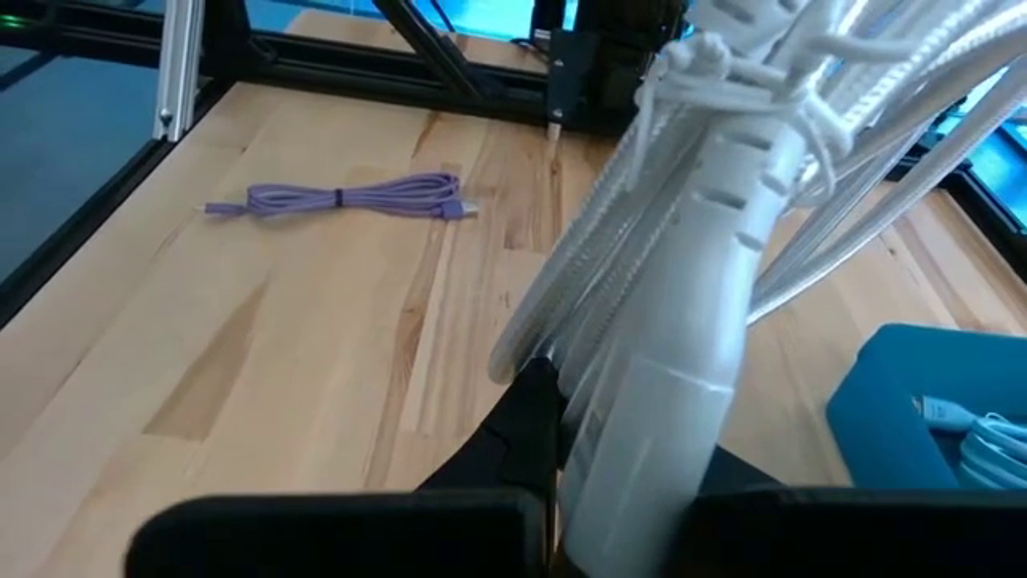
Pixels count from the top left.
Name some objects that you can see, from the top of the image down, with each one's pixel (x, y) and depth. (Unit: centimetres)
- purple usb cable: [435, 195]; 40.2 cm
- blue plastic bin: [878, 431]; 27.3 cm
- light blue usb cable: [994, 450]; 27.3 cm

